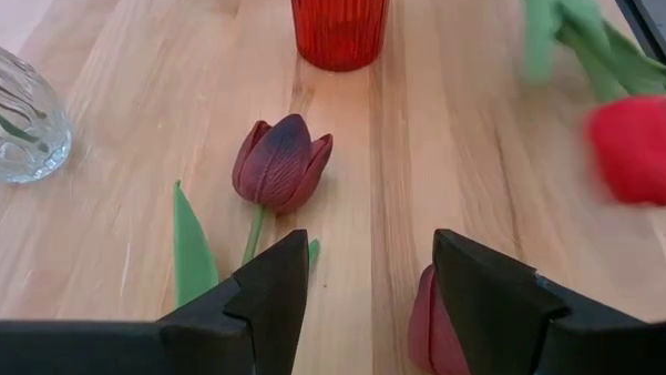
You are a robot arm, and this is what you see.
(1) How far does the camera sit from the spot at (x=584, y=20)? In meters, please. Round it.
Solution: Roughly 0.21m.
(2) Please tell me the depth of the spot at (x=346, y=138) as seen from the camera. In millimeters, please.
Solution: Roughly 211mm.
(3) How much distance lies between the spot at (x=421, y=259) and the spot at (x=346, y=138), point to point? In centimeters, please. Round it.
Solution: Roughly 8cm.
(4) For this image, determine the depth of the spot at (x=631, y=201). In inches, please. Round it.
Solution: Roughly 7in.
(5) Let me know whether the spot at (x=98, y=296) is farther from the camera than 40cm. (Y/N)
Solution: N.
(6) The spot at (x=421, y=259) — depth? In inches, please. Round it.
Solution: Roughly 7in.
